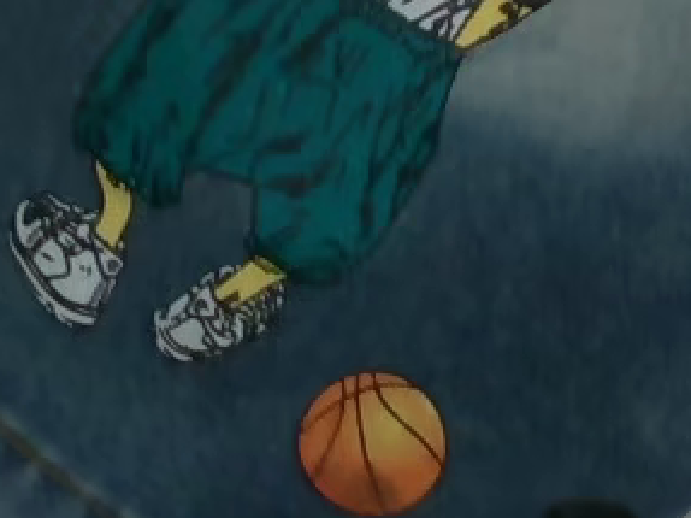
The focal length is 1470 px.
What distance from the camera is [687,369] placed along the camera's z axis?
0.28 m

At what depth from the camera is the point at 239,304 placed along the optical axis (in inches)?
10.96

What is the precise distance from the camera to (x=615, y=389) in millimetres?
282

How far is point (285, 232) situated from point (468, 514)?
6.4cm

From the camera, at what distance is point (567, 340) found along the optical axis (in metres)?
0.28

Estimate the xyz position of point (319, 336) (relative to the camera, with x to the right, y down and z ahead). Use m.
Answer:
(-0.005, 0.015, 0.280)

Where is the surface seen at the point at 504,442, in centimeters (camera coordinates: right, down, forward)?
(3.0, 3.5, 28.2)

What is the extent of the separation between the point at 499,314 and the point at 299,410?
0.04m

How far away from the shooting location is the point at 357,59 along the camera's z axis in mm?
279

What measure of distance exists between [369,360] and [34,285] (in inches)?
2.55

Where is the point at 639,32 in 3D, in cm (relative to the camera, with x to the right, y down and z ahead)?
(5.6, -4.3, 28.2)

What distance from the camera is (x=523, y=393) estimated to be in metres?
0.28

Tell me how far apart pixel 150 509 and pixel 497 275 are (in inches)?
3.14

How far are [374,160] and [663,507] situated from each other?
8.7 cm

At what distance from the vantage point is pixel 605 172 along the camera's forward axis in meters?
0.28

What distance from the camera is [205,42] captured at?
276 mm

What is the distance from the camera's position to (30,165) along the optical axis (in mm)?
277
